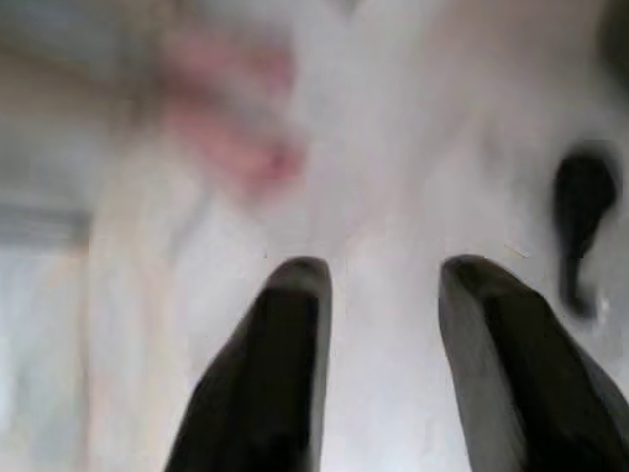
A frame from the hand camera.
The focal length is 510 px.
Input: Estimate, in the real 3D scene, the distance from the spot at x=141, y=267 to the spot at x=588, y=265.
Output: 60.9 cm
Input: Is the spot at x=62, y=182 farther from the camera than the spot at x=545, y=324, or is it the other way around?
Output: the spot at x=62, y=182
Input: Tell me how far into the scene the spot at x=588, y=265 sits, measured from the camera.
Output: 54.3 cm
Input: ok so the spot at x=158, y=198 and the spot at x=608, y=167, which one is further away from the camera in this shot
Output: the spot at x=158, y=198
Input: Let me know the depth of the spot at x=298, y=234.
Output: 66.2 cm
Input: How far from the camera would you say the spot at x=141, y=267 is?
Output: 76.6 cm
